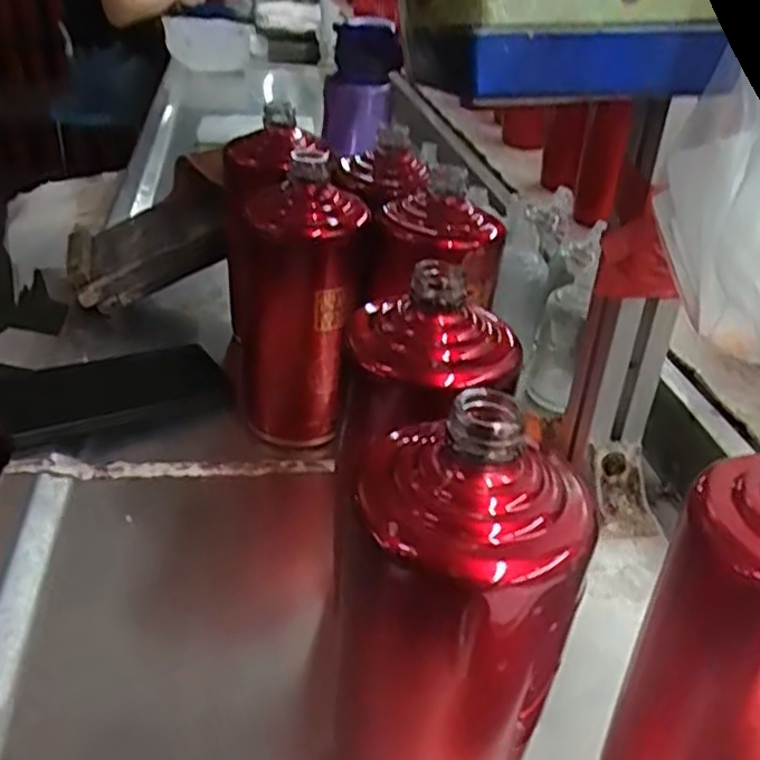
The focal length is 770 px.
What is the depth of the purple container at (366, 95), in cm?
86.0
